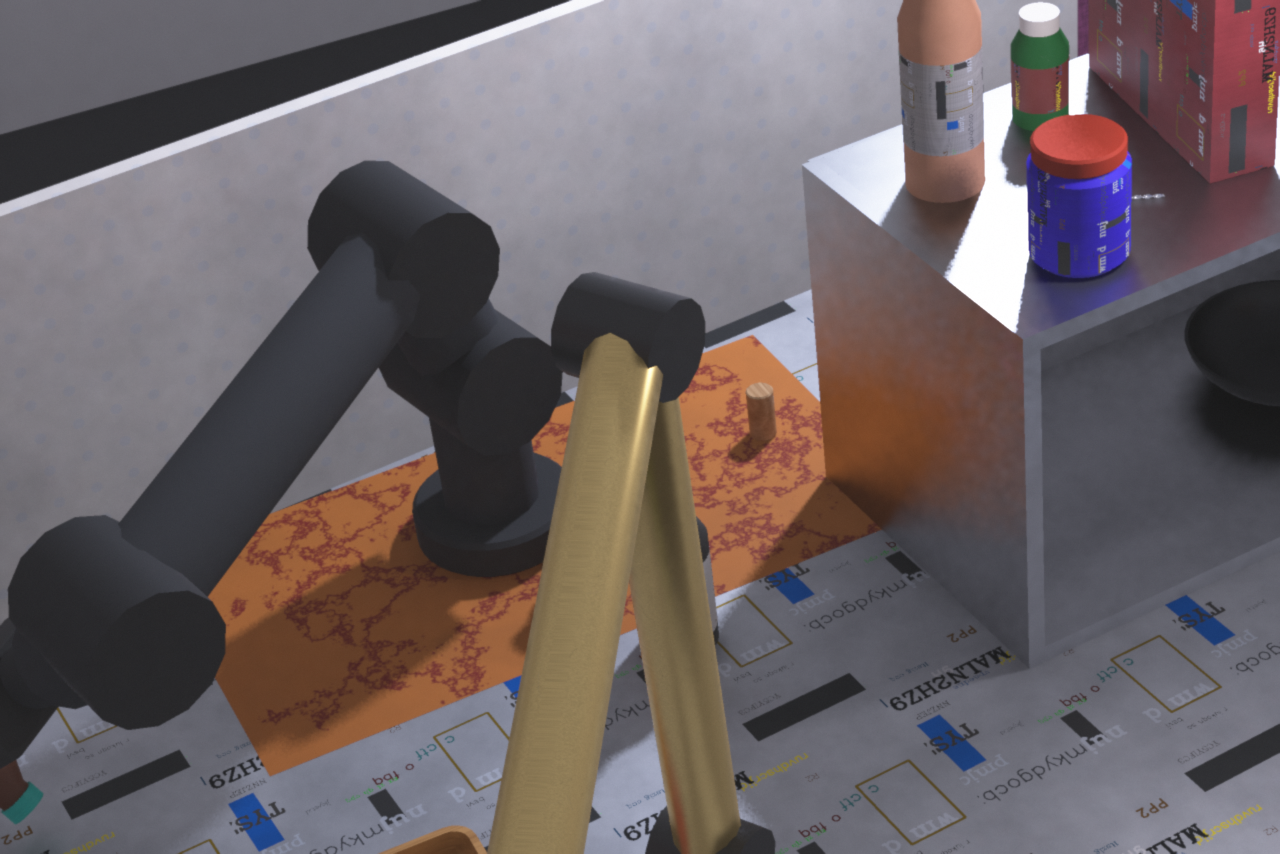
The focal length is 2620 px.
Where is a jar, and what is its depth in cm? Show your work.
Position in the image: (1079, 195)
Opposite edges: (1079, 114), (1079, 277)
Size in pixels = 277 − 114 = 163 px
Actual size ≈ 11.3 cm
Depth = focal length × actual size ÷ size in pixels = 2620 × 11.3 ÷ 163 = 181.6 cm
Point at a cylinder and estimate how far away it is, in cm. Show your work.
Position in the image: (761, 411)
Opposite edges: (758, 383), (763, 440)
Size in pixels = √((763 − 758)² + (440 − 383)²) = 57 px
Actual size ≈ 5.1 cm
Depth = focal length × actual size ÷ size in pixels = 2620 × 5.1 ÷ 57 = 234.4 cm
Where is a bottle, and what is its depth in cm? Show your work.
Position in the image: (1039, 67)
Opposite edges: (1011, 67), (1069, 66)
Size in pixels = √((1069 − 1011)² + (67 − 66)²) = 58 px
Actual size ≈ 4.3 cm
Depth = focal length × actual size ÷ size in pixels = 2620 × 4.3 ÷ 58 = 194.2 cm
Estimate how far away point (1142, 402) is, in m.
2.19
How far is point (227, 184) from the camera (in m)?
2.42
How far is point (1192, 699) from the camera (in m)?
1.92
